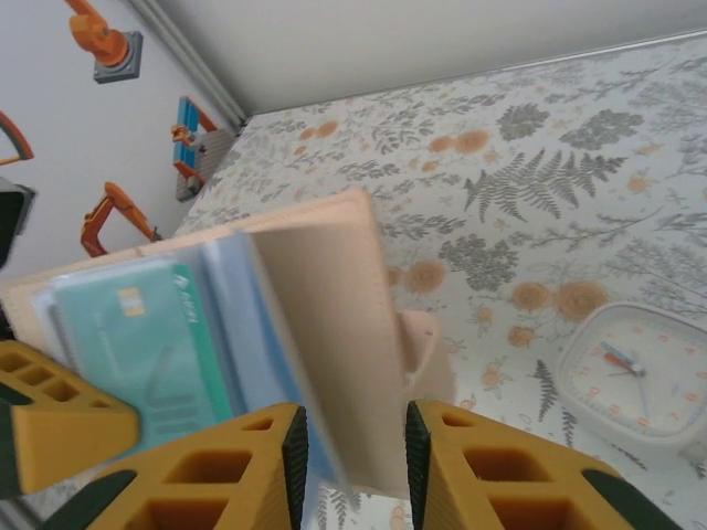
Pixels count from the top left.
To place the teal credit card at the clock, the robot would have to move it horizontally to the right in the image.
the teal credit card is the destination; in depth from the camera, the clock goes closer
